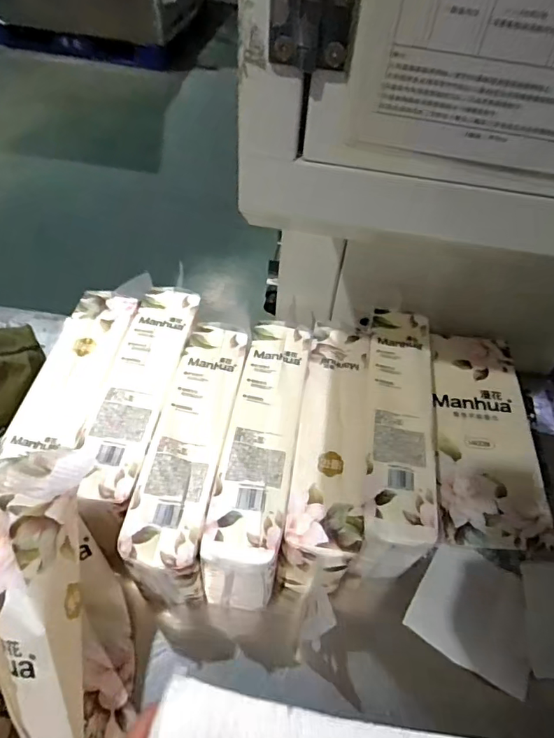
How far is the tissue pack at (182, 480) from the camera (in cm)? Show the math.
Opposite edges: (204, 325), (156, 596)
True size ≈ 37.6 cm
Apparent size = √((204 − 156)² + (596 − 325)²) = 275 px
Focal length ≈ 500 px
Distance = focal length × true size ÷ apparent size = 500 × 37.6 ÷ 275 = 68.4 cm
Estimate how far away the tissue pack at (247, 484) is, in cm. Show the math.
Opposite edges: (280, 323), (229, 607)
True size ≈ 39.7 cm
Apparent size = √((280 − 229)² + (607 − 323)²) = 289 px
Distance = focal length × true size ÷ apparent size = 500 × 39.7 ÷ 289 = 68.7 cm
